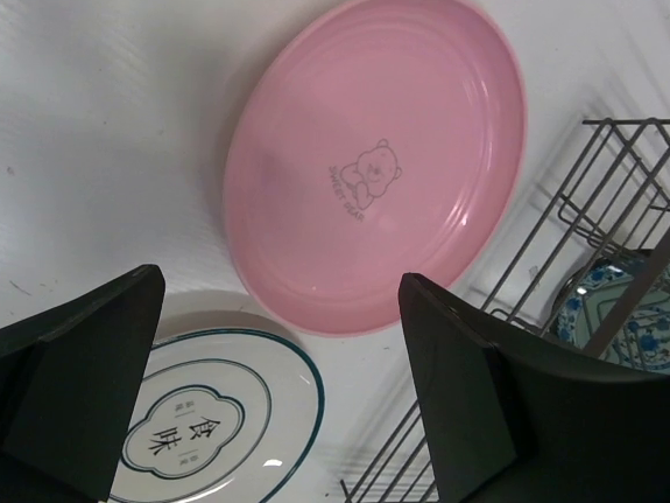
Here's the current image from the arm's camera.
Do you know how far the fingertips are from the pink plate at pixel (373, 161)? Approx. 13.8 cm.
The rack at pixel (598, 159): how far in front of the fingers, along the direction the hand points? Approx. 20.3 cm.
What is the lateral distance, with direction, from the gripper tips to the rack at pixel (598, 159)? 25.5 cm to the right.
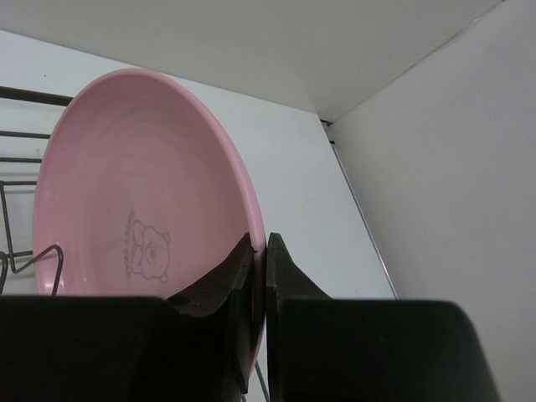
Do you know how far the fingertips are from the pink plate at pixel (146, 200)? Approx. 8.1 cm.
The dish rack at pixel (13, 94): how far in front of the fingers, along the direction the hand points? Approx. 10.6 cm.
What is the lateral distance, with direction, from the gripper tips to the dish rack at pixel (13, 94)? 16.6 cm to the left.
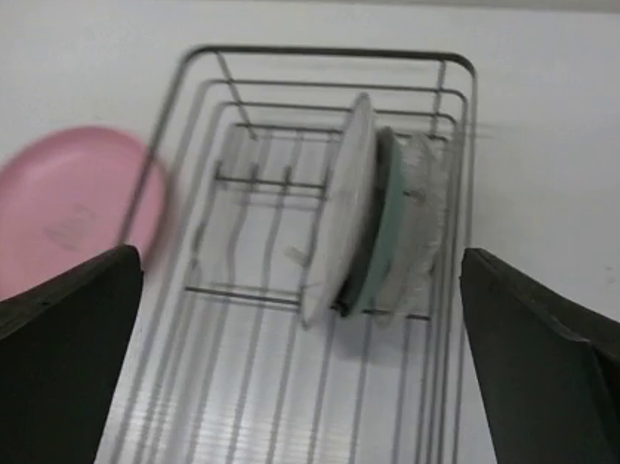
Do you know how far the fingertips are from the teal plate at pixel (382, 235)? Approx. 22.5 cm.
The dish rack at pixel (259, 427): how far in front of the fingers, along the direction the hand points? Approx. 6.5 cm.
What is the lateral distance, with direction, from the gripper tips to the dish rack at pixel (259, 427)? 4.2 cm to the left.
